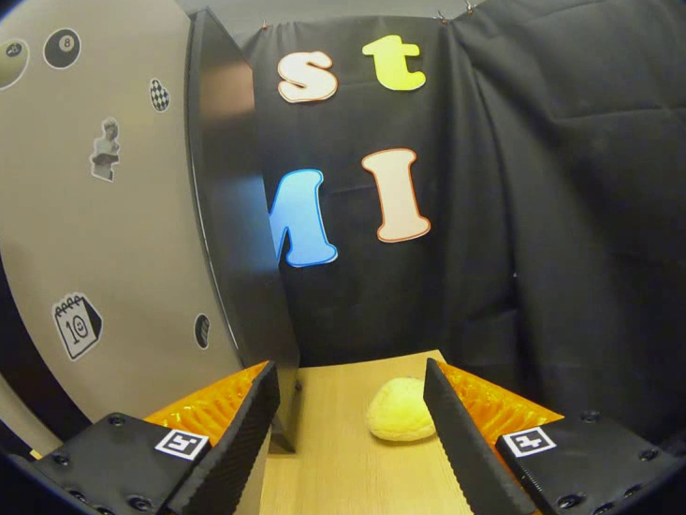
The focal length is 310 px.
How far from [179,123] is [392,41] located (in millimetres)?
927

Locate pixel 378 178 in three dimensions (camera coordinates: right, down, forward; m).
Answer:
(0.107, -0.270, 0.873)

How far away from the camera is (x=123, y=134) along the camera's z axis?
192 mm

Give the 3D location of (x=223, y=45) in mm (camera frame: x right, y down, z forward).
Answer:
(-214, -414, 367)

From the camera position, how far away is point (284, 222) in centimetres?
86.1

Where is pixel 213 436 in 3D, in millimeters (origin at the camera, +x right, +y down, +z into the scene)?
(-43, 69, 77)

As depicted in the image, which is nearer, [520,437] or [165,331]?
[520,437]

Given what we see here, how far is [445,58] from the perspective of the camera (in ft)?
2.649

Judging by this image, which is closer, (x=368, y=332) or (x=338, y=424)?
(x=338, y=424)

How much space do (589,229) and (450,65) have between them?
0.770m

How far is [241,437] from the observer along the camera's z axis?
8.5cm

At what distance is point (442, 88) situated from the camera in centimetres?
83.0

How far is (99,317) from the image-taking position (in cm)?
16.0

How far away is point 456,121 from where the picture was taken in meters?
0.827

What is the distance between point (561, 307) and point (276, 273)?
75.6cm

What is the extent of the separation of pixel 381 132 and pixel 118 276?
2.840ft

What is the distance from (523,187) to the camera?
721 mm

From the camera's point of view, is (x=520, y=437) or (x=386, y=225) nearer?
(x=520, y=437)

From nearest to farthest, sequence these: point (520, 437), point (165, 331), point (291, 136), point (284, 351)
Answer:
point (520, 437) < point (165, 331) < point (284, 351) < point (291, 136)

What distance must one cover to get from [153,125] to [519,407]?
1.254ft

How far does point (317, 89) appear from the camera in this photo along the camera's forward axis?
81.2 centimetres

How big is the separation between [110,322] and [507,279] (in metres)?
0.943

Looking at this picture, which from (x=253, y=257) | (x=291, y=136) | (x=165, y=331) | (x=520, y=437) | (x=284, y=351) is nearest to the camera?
(x=520, y=437)
